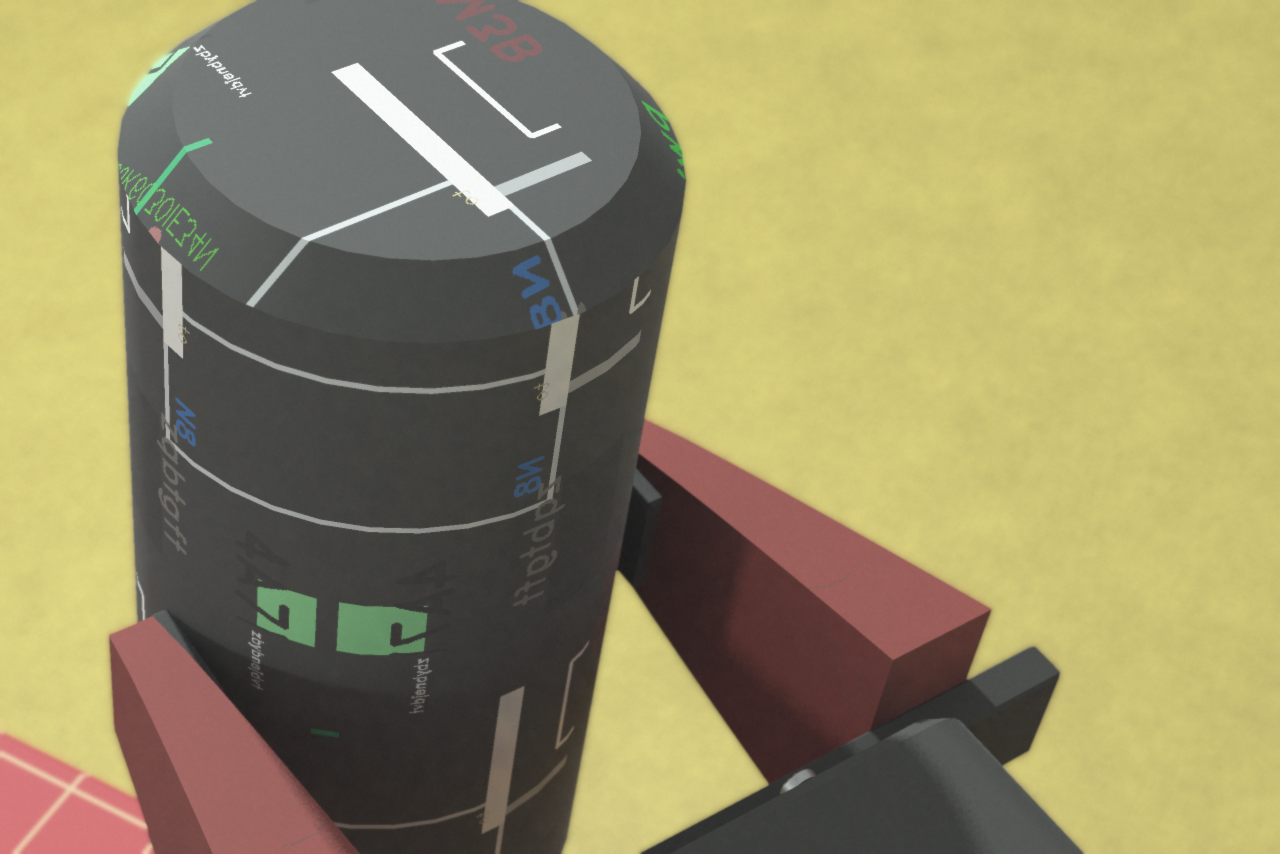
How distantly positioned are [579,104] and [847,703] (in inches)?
3.27

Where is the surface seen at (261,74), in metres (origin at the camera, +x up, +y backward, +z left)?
(0.039, -0.249, 0.042)

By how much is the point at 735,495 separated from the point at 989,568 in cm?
149.2

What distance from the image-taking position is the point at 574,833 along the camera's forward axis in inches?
63.45

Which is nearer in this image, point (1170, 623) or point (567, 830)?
point (567, 830)

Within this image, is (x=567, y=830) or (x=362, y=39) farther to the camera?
(x=567, y=830)

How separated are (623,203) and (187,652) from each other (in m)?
0.080

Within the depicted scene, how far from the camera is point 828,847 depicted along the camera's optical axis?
0.252 m

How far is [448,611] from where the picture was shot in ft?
0.858

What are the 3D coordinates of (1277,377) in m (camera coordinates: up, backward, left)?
(0.042, -1.885, -0.535)

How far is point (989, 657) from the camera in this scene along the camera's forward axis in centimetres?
170.0

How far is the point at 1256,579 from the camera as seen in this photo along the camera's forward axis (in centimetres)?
173.8

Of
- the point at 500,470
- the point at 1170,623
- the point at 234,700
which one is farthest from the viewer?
the point at 1170,623

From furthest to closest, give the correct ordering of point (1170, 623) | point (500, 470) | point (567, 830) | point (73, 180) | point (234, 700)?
point (73, 180) → point (1170, 623) → point (567, 830) → point (234, 700) → point (500, 470)

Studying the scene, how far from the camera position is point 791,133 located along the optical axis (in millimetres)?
2142

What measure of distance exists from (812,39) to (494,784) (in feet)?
6.582

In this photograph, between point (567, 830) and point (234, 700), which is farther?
point (567, 830)

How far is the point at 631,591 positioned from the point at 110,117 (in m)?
0.813

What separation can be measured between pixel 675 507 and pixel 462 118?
0.073 metres

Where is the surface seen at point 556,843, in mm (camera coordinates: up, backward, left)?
(-60, -324, 12)

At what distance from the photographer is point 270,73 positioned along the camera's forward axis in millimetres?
249

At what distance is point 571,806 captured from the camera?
326mm

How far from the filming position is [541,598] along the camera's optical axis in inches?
10.59
